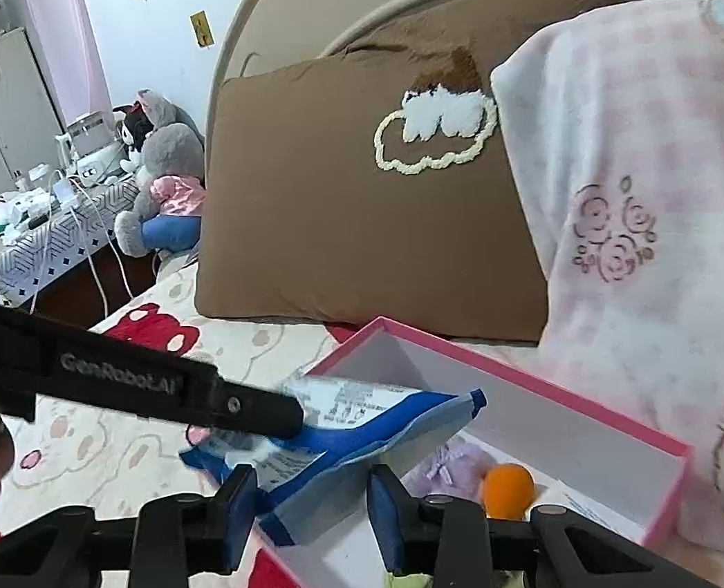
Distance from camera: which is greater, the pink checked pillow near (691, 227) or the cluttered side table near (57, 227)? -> cluttered side table
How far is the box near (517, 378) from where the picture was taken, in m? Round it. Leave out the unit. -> 0.35
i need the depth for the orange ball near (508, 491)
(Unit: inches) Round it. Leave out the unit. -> 14
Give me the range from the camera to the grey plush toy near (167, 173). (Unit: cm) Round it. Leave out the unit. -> 121
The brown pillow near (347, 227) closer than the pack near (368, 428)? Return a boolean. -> false
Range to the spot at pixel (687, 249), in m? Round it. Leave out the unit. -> 0.29
